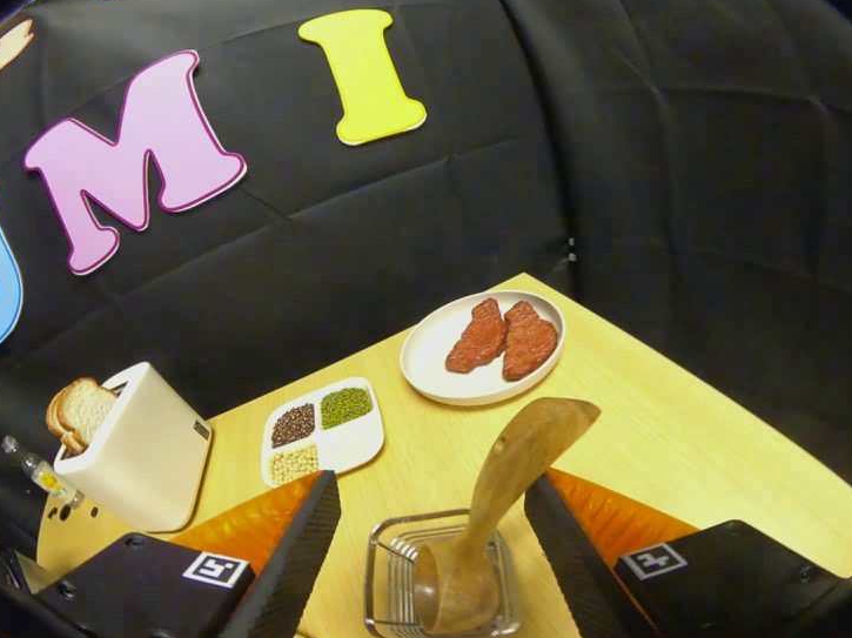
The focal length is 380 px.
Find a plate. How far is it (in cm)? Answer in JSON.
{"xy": [457, 388], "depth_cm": 40.3}
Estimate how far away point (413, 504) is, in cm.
29.3
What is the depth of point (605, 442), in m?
0.281
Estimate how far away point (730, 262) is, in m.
0.541
